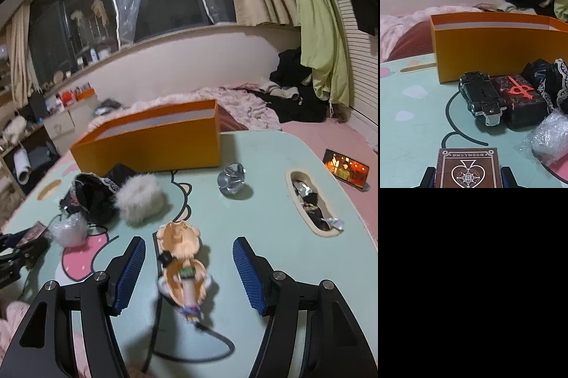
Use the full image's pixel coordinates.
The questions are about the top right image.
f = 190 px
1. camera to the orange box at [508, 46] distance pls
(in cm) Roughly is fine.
22 cm.
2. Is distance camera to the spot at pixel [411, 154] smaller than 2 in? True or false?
False.
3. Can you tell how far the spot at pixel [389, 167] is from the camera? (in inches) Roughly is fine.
5 in.
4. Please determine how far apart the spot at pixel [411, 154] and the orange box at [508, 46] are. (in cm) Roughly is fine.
16 cm.
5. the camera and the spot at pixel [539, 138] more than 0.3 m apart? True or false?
False.
